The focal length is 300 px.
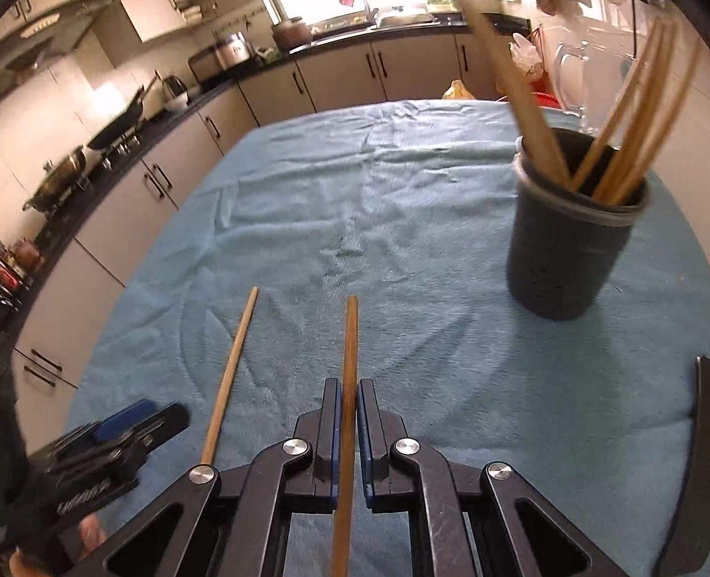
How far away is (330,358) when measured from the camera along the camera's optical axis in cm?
19.4

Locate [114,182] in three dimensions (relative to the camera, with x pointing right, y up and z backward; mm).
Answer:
(-800, 377, -725)

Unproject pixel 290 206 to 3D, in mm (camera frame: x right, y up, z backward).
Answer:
(-70, 89, -313)

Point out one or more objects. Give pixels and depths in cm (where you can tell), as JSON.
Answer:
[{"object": "darker chopstick", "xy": [350, 343]}, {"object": "dark round holder", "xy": [569, 245], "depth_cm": 12.2}]

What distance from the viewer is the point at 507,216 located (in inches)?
9.14

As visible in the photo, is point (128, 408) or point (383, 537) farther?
point (128, 408)

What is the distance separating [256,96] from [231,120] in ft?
0.67

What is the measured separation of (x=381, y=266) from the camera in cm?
23.1

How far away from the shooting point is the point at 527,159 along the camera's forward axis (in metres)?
0.12

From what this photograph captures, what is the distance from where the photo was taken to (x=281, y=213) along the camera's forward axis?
309 mm

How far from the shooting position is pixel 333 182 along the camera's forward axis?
1.055ft

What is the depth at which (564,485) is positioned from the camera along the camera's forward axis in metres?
0.11

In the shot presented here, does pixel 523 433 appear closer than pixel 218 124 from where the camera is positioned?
Yes

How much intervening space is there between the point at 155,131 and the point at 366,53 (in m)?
0.96

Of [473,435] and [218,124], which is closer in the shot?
[473,435]

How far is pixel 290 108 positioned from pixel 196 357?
1.52 m

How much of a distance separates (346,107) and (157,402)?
58.40 inches

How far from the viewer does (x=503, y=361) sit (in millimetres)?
163
